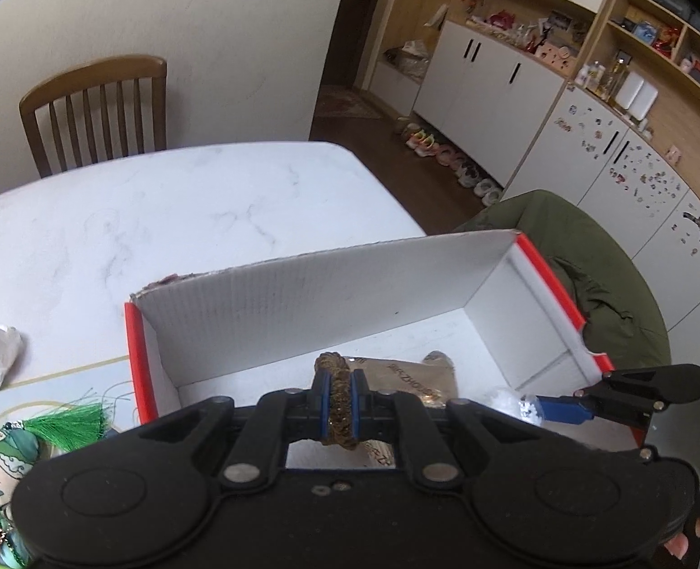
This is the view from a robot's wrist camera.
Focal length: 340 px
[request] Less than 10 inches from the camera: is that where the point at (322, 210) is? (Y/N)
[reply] N
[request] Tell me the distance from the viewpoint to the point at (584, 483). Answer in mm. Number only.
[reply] 46
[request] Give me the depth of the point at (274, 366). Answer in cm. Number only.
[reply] 24.4
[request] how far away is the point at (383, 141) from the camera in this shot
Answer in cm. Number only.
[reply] 218.3
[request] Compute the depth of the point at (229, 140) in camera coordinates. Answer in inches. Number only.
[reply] 42.7
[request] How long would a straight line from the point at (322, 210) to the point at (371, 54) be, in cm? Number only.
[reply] 277.1
